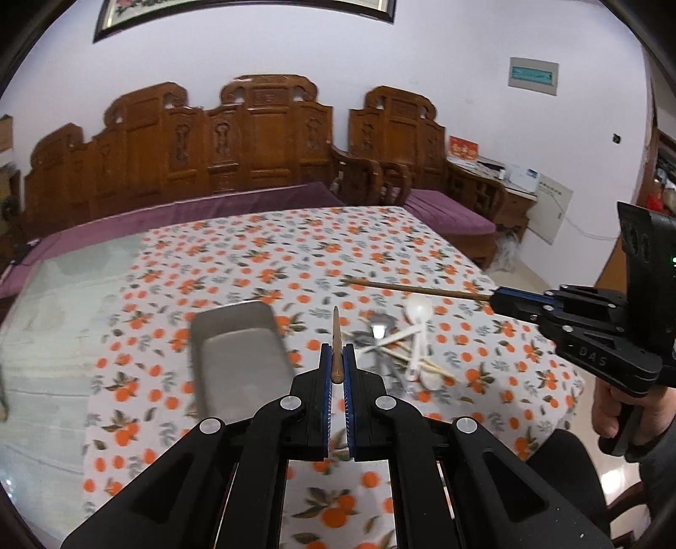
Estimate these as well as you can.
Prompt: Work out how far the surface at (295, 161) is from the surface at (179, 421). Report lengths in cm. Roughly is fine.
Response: Around 131 cm, point to point.

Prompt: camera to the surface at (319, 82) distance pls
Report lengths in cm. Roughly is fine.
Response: The camera is 110 cm from the surface at (319, 82).

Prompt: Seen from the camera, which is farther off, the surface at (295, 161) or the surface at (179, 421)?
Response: That would be the surface at (295, 161).

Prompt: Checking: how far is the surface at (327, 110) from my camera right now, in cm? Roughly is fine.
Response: That's 119 cm.

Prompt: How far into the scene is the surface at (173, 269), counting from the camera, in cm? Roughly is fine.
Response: Somewhere near 48 cm.

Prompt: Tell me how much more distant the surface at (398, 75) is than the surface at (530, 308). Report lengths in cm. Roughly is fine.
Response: Roughly 103 cm.

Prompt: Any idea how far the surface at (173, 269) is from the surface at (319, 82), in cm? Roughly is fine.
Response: Roughly 128 cm.

